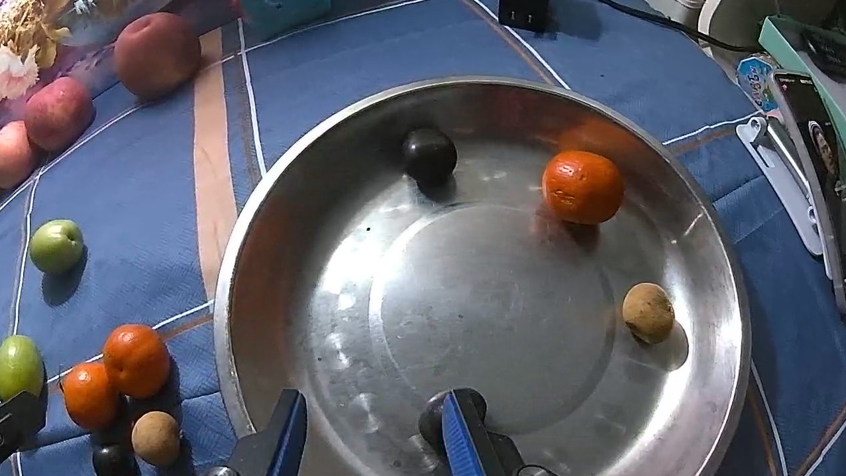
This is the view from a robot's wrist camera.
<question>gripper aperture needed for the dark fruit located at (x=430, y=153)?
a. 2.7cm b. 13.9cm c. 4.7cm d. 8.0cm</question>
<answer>a</answer>
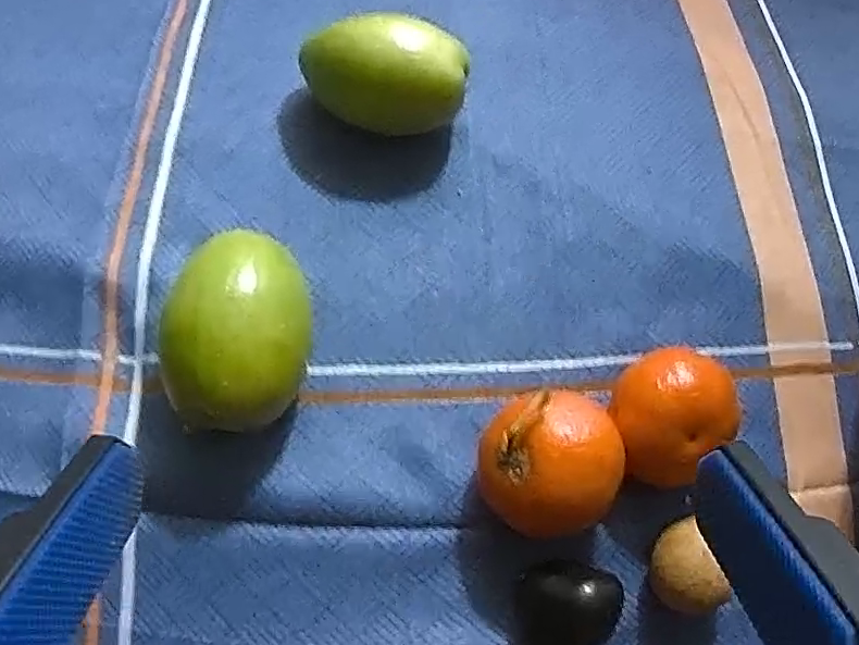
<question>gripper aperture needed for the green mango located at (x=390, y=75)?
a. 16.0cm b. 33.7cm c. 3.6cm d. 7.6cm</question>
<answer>c</answer>
